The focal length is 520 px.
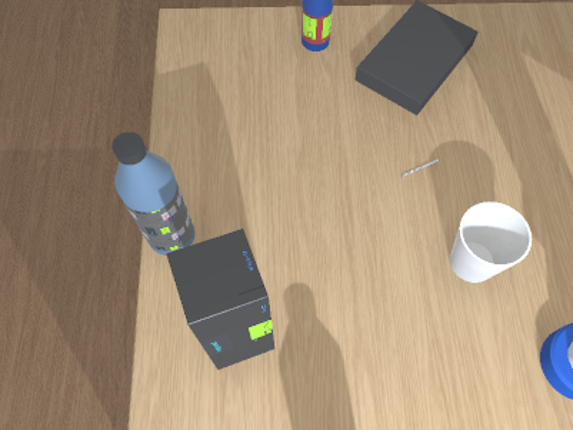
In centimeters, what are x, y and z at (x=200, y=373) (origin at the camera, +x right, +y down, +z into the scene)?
(-10.2, 18.9, 60.6)

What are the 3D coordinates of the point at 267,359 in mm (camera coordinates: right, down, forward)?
(-23, 174, 613)

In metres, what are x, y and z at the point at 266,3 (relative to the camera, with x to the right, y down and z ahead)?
(-0.079, -0.853, 2.190)

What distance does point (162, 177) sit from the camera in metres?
0.55

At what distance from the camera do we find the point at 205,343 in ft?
1.63

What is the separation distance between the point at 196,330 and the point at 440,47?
0.59m

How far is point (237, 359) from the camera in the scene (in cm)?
59.6

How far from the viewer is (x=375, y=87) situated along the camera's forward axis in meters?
0.80

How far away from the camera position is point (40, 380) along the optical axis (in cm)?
148.8

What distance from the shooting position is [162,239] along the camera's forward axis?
2.078 ft

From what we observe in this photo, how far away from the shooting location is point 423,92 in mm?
764

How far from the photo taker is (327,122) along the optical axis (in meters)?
0.78

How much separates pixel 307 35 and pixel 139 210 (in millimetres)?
412

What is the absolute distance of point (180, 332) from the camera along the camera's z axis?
0.63 meters
